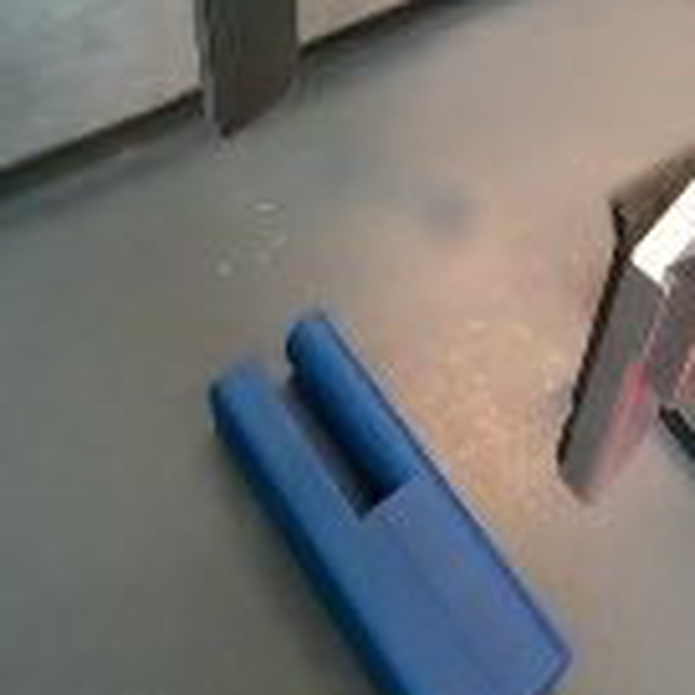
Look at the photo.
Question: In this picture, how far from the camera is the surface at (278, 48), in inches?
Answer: Roughly 7 inches.

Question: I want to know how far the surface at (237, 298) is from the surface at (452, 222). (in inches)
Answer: approx 3 inches

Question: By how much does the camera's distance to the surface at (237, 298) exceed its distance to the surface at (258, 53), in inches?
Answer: Roughly 3 inches.

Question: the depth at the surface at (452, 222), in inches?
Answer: I'd estimate 11 inches.

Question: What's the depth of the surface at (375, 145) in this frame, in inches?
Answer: Its depth is about 11 inches.

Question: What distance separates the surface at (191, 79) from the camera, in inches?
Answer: Around 11 inches.

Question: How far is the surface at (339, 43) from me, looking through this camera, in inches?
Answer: I'd estimate 12 inches.

